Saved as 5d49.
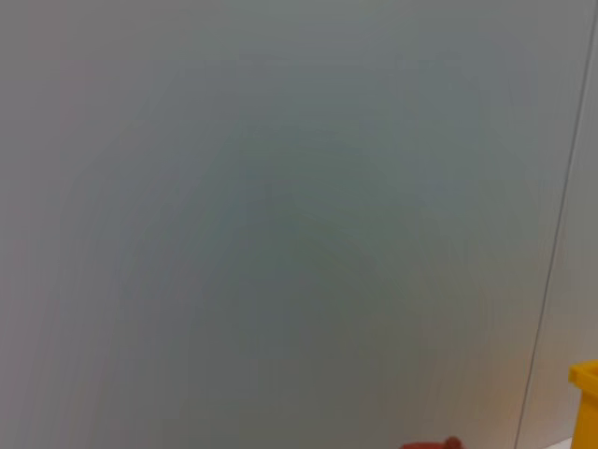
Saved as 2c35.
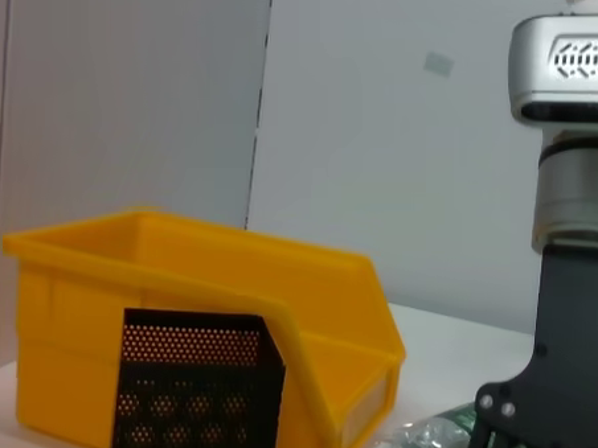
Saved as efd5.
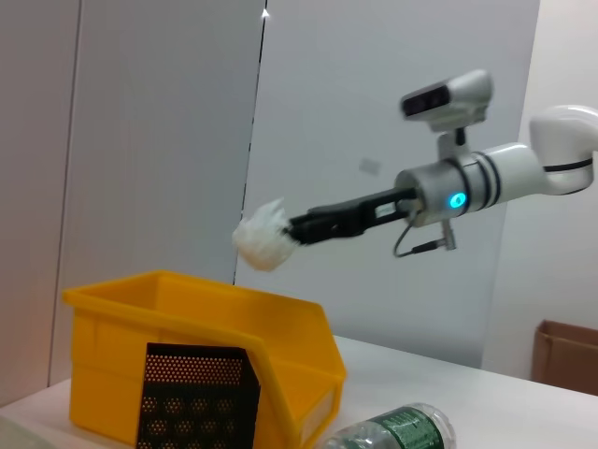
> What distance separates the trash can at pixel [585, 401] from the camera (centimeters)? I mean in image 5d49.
Close to 34.2 centimeters.
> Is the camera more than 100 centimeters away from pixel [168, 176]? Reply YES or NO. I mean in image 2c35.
NO.
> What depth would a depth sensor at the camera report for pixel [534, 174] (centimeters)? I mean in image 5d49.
Looks like 38.8 centimeters.
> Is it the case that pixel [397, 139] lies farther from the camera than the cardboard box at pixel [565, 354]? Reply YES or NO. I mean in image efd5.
NO.
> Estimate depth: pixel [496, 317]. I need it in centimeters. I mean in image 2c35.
It's roughly 86.8 centimeters from the lens.
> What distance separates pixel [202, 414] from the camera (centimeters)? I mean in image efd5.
Depth: 35.1 centimeters.
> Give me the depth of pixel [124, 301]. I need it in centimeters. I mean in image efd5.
Pixel [124, 301] sits about 53.9 centimeters away.
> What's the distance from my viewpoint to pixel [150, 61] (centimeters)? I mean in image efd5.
Roughly 64.1 centimeters.
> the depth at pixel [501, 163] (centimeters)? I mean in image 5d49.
That's 36.7 centimeters.
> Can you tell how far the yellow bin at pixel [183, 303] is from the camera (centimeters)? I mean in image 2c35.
Maybe 43.8 centimeters.
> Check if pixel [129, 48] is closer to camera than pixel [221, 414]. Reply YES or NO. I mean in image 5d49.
YES.
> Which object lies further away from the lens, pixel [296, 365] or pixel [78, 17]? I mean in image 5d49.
The farther one is pixel [296, 365].
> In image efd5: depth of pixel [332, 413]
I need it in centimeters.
51.1 centimeters, roughly.
